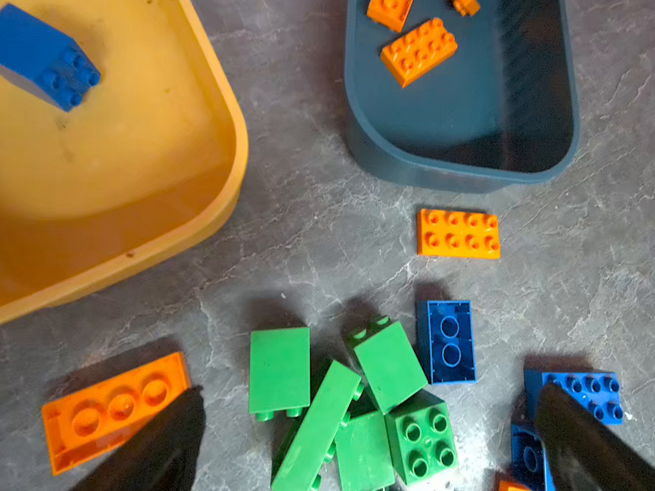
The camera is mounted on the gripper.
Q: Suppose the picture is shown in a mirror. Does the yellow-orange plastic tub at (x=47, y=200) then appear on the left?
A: No.
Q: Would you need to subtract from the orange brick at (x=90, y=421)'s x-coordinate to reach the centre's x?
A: No.
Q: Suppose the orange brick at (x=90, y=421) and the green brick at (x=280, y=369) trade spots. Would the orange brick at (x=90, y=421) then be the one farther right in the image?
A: Yes.
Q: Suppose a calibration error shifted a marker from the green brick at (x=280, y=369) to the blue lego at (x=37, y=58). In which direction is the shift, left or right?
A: Left.
